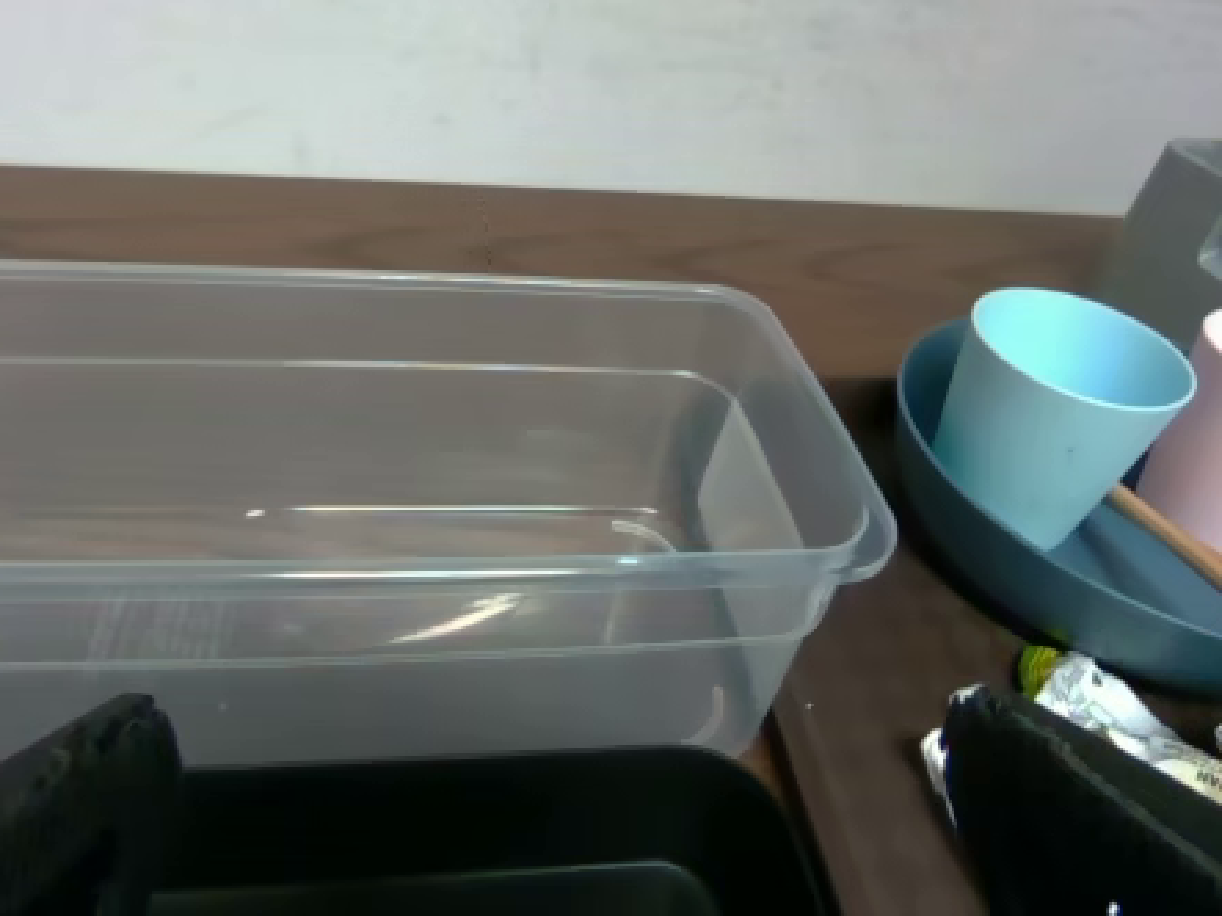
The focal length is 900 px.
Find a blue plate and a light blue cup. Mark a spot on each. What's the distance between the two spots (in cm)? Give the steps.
Blue plate: at (1165, 627), depth ≈ 27.7 cm
Light blue cup: at (1024, 404), depth ≈ 30.4 cm
Offset in the image plane ≈ 7.6 cm
Depth offset = 30.4 - 27.7 = 2.7 cm
Total distance = √(offset in the image plane² + depth offset²) = √(7.6² + 2.7²) = 8.1 cm
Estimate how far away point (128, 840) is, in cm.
8.6
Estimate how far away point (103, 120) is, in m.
0.55
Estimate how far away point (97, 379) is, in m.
0.29
